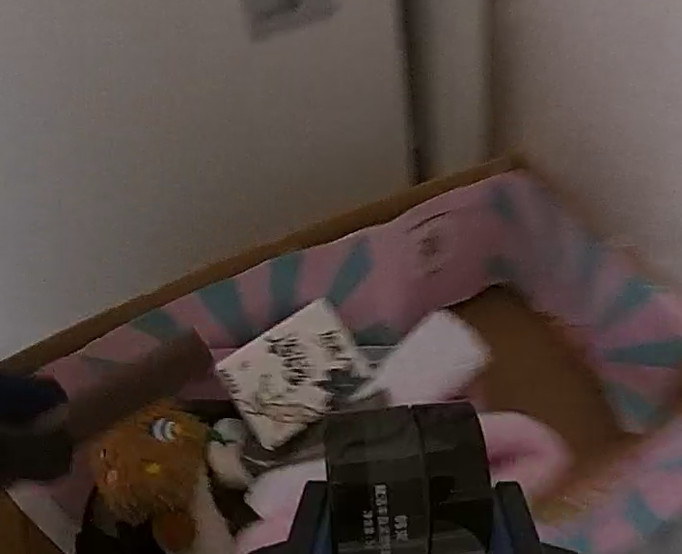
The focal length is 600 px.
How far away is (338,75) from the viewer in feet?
1.04

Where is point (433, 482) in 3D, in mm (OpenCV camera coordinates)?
(18, 40, 110)

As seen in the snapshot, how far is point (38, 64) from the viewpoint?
254 mm

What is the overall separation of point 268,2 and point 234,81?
1.87 inches

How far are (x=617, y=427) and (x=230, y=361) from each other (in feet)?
0.75

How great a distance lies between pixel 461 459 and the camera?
0.11 meters

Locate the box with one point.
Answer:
(650, 359)

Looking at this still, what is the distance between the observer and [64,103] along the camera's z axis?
27.5 cm

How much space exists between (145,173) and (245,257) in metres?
0.09

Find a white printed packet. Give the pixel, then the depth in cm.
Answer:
(298,383), 28.6 cm

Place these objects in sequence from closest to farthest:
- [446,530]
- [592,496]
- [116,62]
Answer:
[446,530], [592,496], [116,62]

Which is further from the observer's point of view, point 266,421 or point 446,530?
point 266,421

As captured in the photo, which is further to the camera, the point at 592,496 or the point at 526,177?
the point at 526,177

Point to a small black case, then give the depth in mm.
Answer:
[409, 485], 110 mm

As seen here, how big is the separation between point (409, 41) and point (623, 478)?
9.89 inches

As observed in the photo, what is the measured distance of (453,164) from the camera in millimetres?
373

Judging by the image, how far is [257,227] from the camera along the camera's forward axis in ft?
1.23

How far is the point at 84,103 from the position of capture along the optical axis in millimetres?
281

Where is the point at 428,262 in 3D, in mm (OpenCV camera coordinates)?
(47, -8, 317)

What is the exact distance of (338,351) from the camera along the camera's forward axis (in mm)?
294

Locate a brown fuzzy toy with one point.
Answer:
(149, 465)
